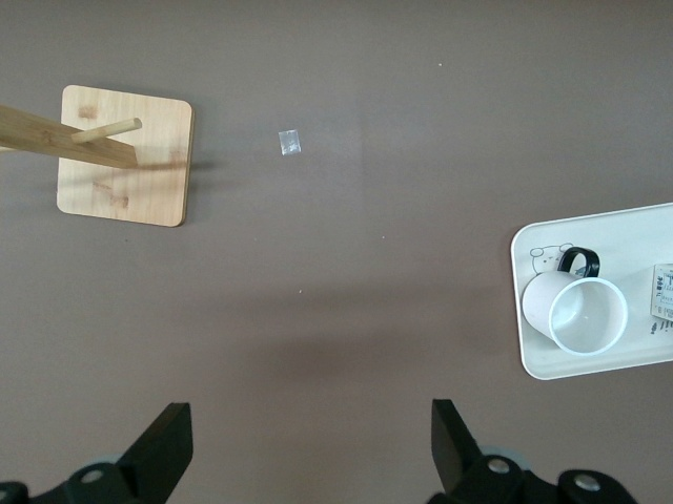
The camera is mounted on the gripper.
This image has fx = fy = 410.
(1) What's the range from the camera to the point at [349, 358]? (Unit: cm)
Solution: 55.8 cm
(2) Compute the norm of the vector from the point at [434, 354] to the point at [310, 118]. (Unit: cm)
Solution: 35.7 cm
(3) Which is closer to the camera if you compare the point at [158, 229] and the point at [67, 483]?
Solution: the point at [67, 483]
(4) Distance from the point at [67, 483] to the point at [349, 358]? (Unit: cm)
Solution: 47.2 cm
